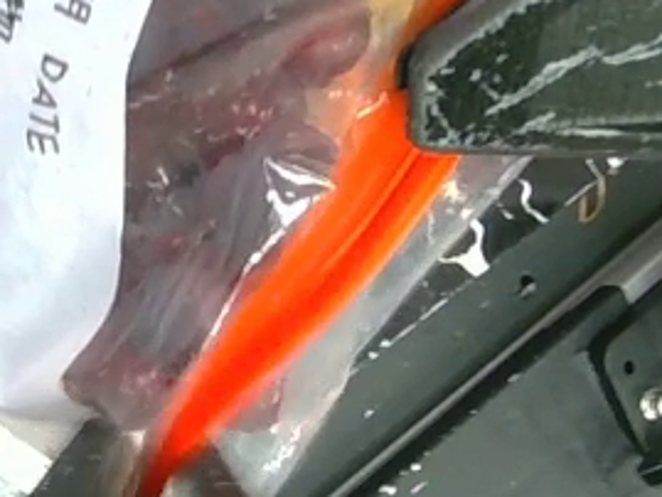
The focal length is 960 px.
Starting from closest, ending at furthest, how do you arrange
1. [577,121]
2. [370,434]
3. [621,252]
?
[577,121] < [370,434] < [621,252]

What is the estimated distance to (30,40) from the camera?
4.39 inches

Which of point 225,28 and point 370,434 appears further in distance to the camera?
point 370,434

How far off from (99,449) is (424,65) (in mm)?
66

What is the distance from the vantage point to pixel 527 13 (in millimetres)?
96

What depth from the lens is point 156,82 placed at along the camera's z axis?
0.358 feet

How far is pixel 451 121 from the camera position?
10.4 cm

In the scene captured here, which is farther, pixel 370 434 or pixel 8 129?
pixel 370 434

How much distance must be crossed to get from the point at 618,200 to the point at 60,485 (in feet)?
1.184

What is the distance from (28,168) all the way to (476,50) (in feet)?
0.180

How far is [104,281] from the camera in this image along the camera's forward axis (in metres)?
0.119

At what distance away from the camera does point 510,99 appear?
102 millimetres

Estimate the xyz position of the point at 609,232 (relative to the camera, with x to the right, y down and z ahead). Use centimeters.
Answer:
(11.5, -0.6, 43.2)

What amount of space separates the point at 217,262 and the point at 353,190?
0.057 feet

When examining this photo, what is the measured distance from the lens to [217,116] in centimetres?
10.9

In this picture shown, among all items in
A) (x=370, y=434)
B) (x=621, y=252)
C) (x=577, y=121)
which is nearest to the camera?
(x=577, y=121)

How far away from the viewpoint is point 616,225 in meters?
0.435

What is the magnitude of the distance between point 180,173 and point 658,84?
0.165 feet

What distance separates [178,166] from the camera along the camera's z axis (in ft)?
0.365

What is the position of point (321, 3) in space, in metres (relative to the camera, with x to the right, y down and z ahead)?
(-0.001, -0.026, 0.105)

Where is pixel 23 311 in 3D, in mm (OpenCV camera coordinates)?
(-41, 8, 125)

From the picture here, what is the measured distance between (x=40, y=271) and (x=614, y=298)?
33.6cm
